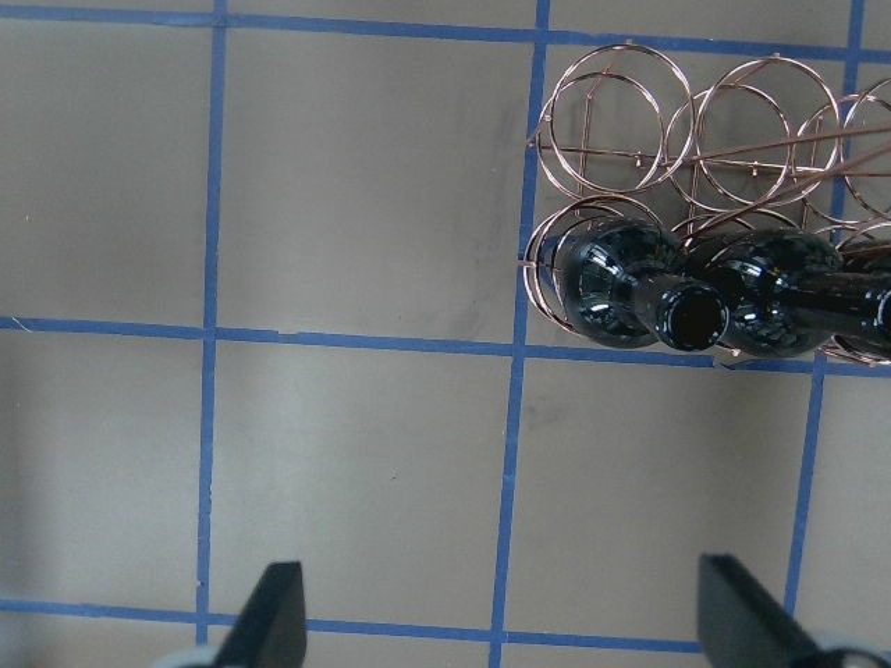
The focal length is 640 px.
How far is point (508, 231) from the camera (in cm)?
49.8
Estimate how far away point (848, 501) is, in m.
0.517
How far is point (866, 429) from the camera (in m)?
0.511
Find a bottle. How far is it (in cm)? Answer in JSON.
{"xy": [627, 298], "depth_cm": 30.6}
